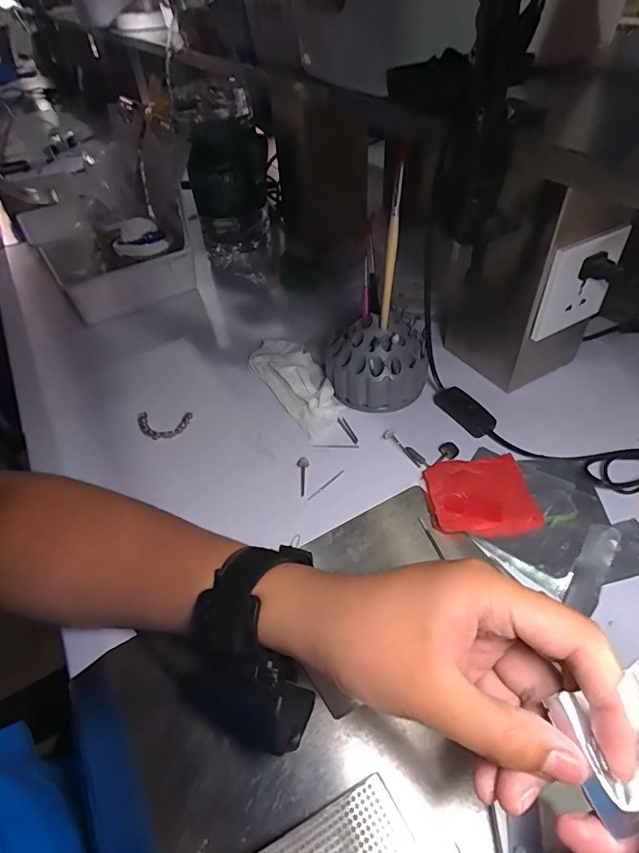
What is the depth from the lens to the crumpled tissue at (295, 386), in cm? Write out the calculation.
Edges: (263, 341), (335, 432)
True size parallel to the image plane ≈ 12.5 cm
Apparent size = √((335 - 263)² + (432 - 341)²) = 116 px
Focal length ≈ 470 px
Distance from the camera = focal length × true size / apparent size = 470 × 12.5 / 116 = 50.6 cm
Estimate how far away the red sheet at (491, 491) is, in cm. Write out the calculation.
Edges: (426, 500), (535, 501)
True size parallel to the image plane ≈ 9.1 cm
Apparent size = √((535 - 426)² + (501 - 500)²) = 109 px
Distance from the camera = focal length × true size / apparent size = 470 × 9.1 / 109 = 39.2 cm
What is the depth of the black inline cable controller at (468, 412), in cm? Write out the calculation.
Edges: (441, 389), (490, 432)
True size parallel to the image plane ≈ 6.5 cm
Apparent size = √((490 - 441)² + (432 - 389)²) = 65 px
Distance from the camera = focal length × true size / apparent size = 470 × 6.5 / 65 = 47.0 cm
